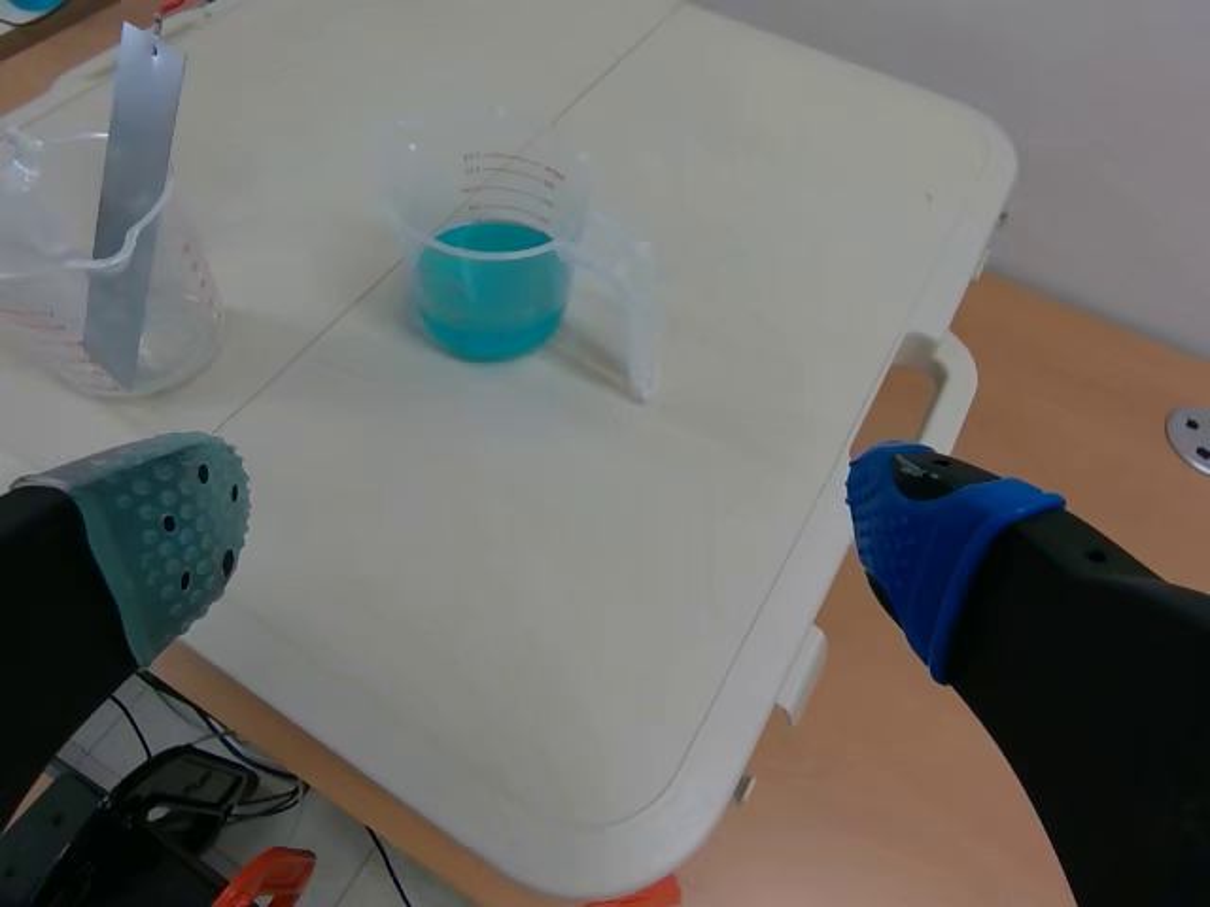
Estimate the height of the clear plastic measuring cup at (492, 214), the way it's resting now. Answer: I'd say 8.2 cm.
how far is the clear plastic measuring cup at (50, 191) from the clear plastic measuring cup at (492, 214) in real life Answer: I'd say 19.5 cm.
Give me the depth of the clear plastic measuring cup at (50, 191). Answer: It's 32.3 cm away.
